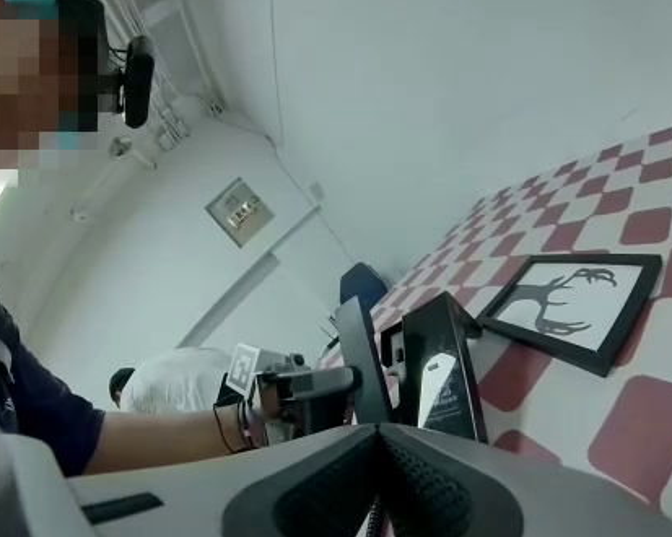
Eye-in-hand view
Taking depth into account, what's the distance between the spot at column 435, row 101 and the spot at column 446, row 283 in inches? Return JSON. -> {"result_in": 27.0}
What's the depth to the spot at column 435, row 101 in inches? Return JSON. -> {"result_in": 30.0}
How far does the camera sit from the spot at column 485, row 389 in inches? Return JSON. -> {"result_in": 8.5}
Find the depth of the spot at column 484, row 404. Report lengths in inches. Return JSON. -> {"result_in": 8.0}
